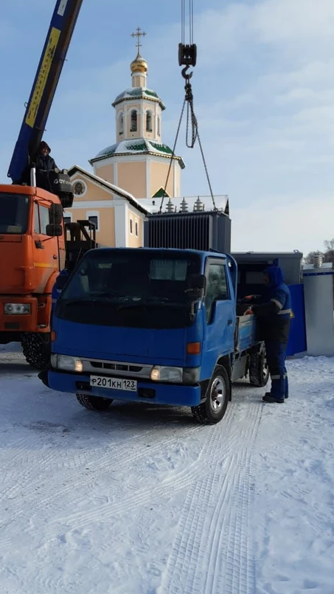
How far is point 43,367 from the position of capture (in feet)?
28.0

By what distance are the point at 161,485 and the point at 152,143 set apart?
4408cm

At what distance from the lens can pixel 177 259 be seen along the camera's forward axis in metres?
5.54

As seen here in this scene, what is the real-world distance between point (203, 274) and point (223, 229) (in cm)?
515

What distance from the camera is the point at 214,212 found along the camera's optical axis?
10.3m

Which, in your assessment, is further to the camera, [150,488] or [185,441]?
[185,441]

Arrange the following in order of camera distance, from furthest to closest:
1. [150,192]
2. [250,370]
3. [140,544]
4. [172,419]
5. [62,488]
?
[150,192] → [250,370] → [172,419] → [62,488] → [140,544]

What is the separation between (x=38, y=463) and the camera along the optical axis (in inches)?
175

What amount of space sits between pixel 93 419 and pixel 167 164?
41.6 metres

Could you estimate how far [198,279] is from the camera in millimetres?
5096

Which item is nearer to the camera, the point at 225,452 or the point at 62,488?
the point at 62,488

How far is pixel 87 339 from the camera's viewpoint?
533 cm

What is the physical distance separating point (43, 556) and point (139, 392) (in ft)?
7.44

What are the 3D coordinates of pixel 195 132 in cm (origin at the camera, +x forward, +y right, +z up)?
(958, 52, 297)

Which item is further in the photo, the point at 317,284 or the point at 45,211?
the point at 317,284

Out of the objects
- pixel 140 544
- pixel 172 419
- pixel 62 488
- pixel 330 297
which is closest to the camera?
pixel 140 544

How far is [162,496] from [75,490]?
2.16ft

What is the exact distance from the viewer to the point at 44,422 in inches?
223

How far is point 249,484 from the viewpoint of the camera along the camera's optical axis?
4.05 metres

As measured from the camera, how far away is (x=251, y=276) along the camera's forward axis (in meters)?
10.4

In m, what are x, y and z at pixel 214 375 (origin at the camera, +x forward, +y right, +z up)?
(5.53, 0.50, -0.83)

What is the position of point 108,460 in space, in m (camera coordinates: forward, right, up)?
(4.52, -0.51, -1.43)

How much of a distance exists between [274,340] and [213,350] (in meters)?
1.68
